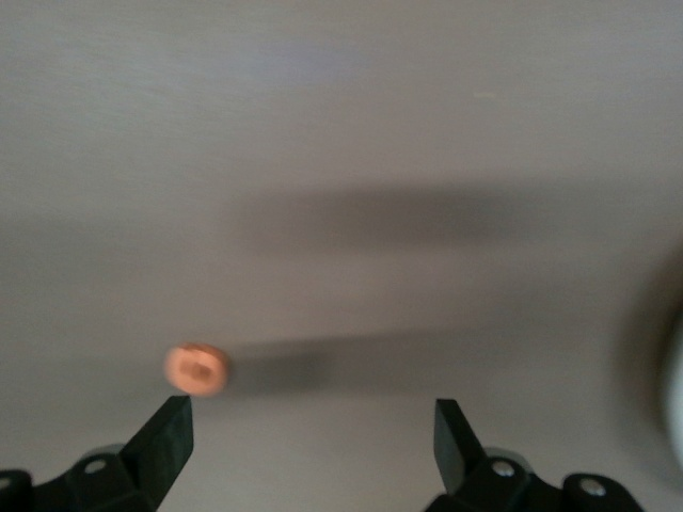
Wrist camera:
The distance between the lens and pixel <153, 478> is 11.9 cm.
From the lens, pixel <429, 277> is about 20.5 cm away.
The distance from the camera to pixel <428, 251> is 20.1 cm.
